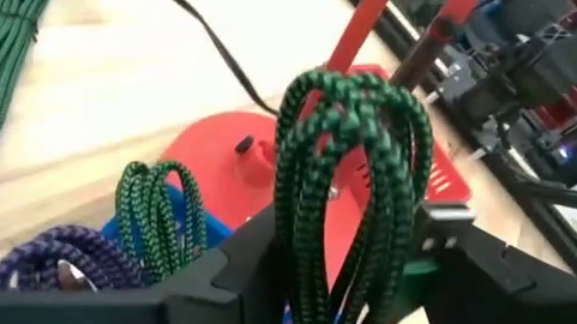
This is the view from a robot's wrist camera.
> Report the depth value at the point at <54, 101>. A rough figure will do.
It's roughly 22 cm from the lens.
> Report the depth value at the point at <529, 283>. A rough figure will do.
It's roughly 6 cm from the lens.
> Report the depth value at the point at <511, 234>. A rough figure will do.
It's roughly 47 cm from the lens.
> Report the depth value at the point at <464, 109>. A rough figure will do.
It's roughly 55 cm from the lens.
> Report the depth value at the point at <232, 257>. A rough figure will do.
It's roughly 7 cm from the lens.
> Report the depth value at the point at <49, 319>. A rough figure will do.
It's roughly 4 cm from the lens.
